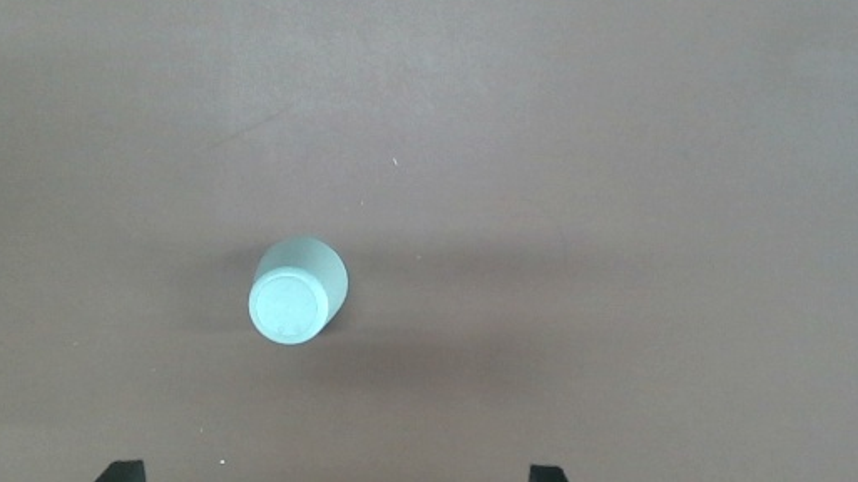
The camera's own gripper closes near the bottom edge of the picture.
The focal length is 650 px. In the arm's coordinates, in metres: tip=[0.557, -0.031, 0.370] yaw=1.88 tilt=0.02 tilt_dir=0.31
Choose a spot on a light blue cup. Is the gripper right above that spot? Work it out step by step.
Light blue cup: at (300, 292)
Where the gripper would land: (369, 258)
Offset right in the picture ≈ -0.047 m
Offset up in the picture ≈ -0.010 m
Picture right, in the arm's axes = (cos(yaw), sin(yaw)) = (cos(1.88), sin(1.88)) = (-0.304, 0.953)
Picture up, in the arm's axes = (-sin(yaw), cos(yaw)) = (-0.953, -0.304)
Move = offset right · picture right + offset up · picture up = -0.047 · (-0.304, 0.953) + (-0.010) · (-0.953, -0.304) = (0.024, -0.042) m
Goal = tip + move = (0.557, -0.031) + (0.024, -0.042) = (0.581, -0.073) m
Distance to move = √(0.024² + (-0.042)²) = 0.048 m
Lined up (within 0.02 m)? 0.048 ≥ 0.02, so no
